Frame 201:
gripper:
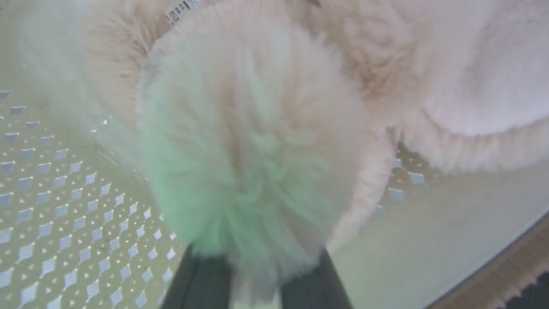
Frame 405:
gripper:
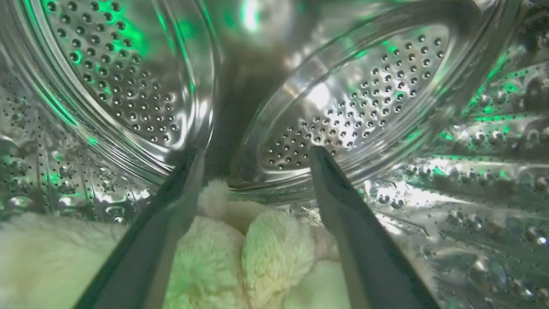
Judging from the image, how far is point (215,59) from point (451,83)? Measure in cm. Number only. 28.8
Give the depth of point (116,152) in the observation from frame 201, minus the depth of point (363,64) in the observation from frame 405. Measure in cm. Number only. -13.9
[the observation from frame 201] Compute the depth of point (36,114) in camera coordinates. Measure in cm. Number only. 15.4
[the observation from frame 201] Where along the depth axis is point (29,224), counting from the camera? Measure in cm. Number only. 12.5
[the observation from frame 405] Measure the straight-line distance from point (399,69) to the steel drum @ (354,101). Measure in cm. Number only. 6.7
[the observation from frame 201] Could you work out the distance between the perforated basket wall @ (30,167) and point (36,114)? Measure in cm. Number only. 3.9
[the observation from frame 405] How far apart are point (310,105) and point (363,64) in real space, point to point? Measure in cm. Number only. 8.3
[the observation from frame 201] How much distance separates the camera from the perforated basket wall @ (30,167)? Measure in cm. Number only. 13.9
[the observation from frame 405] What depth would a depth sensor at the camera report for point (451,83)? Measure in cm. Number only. 32.5
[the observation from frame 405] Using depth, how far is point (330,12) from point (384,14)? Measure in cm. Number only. 6.6
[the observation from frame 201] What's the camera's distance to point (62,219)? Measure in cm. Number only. 14.0
